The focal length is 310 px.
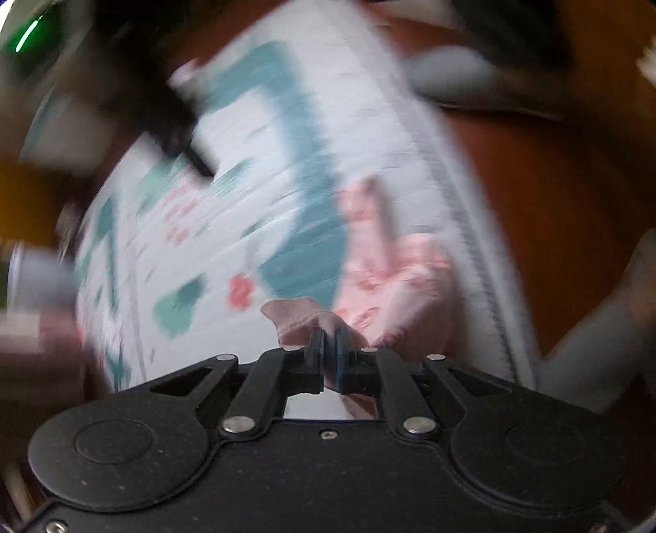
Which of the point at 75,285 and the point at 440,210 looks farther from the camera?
the point at 75,285

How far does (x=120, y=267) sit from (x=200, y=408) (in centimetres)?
90.2

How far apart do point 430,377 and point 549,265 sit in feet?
0.973

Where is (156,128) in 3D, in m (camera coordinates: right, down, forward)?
(-0.117, -0.091, 0.166)

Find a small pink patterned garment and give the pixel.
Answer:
[394, 279]

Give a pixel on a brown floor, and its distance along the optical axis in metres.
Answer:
(533, 185), 0.299 metres

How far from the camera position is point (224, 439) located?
0.176ft

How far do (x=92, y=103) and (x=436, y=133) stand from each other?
5.942ft

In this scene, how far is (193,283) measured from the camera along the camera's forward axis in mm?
539

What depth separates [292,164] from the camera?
0.459 m

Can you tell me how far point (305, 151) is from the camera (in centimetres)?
45.0

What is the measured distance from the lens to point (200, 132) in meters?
0.624

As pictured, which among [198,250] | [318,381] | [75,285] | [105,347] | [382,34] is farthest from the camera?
[75,285]

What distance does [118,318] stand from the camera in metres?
0.717

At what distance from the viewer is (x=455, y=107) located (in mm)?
348

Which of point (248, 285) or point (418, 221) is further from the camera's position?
point (248, 285)

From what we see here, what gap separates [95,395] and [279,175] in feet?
3.500

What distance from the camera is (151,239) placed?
65.8 cm

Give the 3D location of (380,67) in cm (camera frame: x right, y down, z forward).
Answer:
(8.0, -31.1, 40.7)
